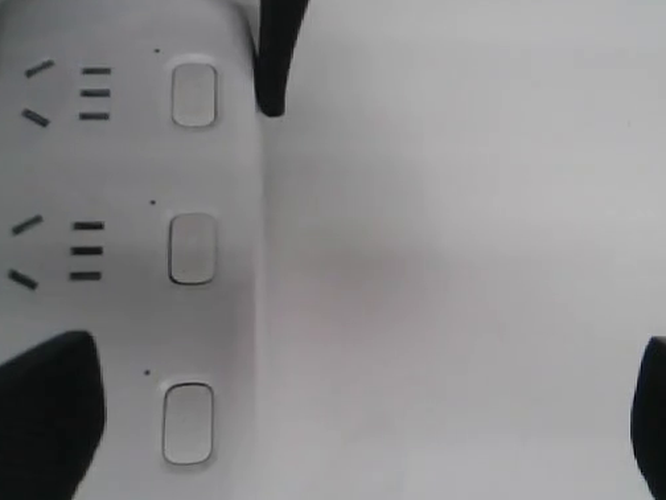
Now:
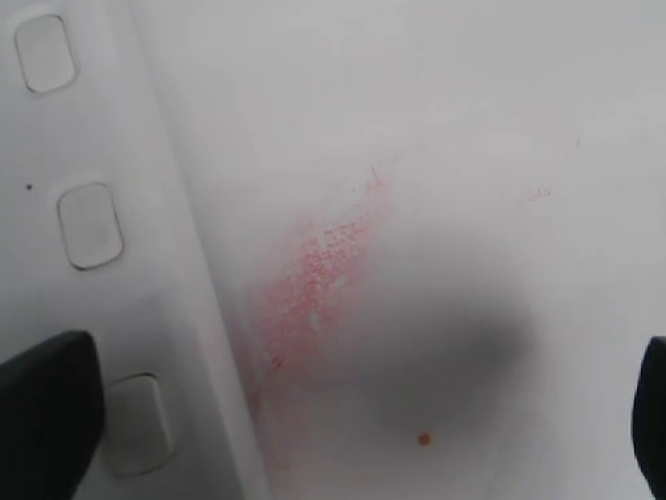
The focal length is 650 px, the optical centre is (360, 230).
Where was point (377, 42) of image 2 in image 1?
[477, 437]
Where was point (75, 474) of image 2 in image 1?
on the gripper
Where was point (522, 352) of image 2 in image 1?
out of view
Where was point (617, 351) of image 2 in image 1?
out of view
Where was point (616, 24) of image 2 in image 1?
out of view
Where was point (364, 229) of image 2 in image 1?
out of view
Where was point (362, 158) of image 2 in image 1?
out of view
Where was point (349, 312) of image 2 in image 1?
out of view
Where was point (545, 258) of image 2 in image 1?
out of view
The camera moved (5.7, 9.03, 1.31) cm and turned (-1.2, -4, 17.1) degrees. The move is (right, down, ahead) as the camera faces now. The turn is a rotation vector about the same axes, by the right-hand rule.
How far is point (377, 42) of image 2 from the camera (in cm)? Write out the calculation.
In image 1: (477, 437)
Lens distortion: small
Corrected for the turn = (477, 437) rotated by (1.2, 4, -17.1) degrees = (578, 375)
Shift in y = 375 − 42 = 333 px
Pixels from centre = 375 − 230 = 145 px
Depth = (focal length × move down − pixels from centre × move ahead) / shift = (650 × 9.03 − 145 × 1.31) / 333 = (5869.5 − 189.95) / 333 = 5679.55 / 333 = 17.1 cm
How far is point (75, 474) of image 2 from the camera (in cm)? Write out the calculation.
In image 1: it moves with the camera, so can't triangulate
Depth by eye ≈ 11.3 cm
